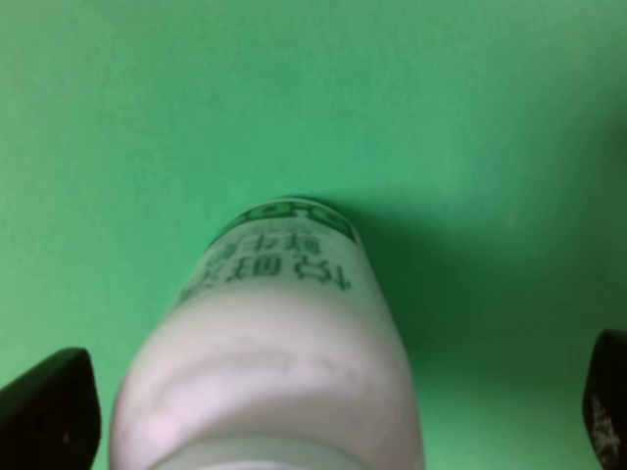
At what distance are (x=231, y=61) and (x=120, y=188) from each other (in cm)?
5.9

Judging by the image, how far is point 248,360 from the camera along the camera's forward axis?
0.325ft

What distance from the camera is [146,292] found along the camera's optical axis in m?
0.22

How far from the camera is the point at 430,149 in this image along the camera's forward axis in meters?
0.21

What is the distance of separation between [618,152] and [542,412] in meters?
0.10

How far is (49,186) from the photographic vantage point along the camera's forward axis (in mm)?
211

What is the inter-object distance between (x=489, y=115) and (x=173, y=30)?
11.1 cm

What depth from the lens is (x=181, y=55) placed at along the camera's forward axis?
7.97 inches

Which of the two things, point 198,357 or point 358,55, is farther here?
point 358,55

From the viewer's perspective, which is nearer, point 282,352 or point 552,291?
point 282,352

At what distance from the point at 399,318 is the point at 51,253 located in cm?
12.9

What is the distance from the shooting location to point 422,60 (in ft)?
0.67

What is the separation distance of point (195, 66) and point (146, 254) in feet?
0.23

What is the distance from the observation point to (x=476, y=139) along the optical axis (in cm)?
21.0

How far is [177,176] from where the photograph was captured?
0.21 m

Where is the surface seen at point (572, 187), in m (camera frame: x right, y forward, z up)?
(0.092, 0.213, 0.016)

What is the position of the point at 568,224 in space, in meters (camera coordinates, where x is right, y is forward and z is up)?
(0.092, 0.216, 0.002)

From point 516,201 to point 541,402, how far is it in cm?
8.0

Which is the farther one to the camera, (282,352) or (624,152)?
(624,152)

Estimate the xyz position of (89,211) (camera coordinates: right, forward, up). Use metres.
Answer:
(-0.079, 0.213, 0.007)

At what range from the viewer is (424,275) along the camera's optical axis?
0.22 meters
